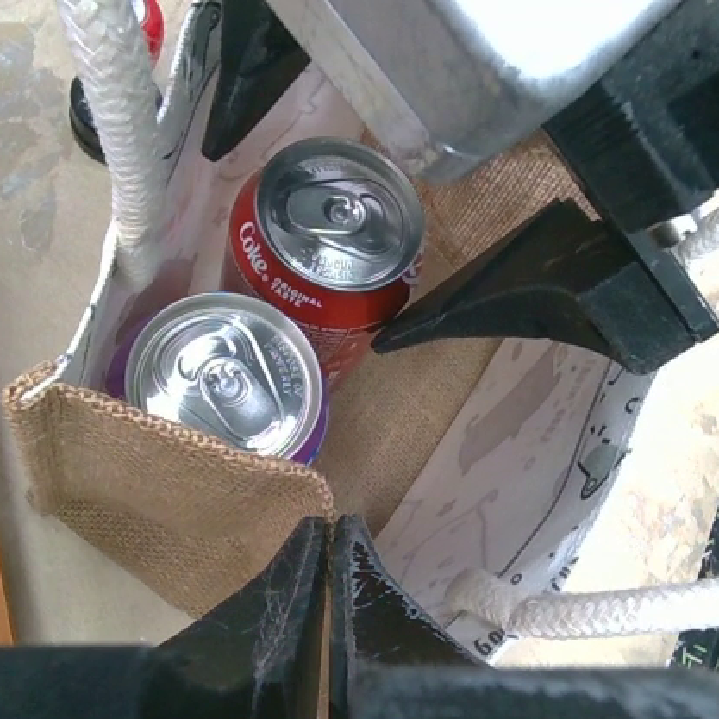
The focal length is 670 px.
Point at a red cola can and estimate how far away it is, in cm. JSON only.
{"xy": [328, 225], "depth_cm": 20.4}
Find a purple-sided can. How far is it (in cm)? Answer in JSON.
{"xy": [219, 362], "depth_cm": 18.6}
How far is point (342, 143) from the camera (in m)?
0.213
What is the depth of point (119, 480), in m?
0.176
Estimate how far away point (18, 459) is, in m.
0.268
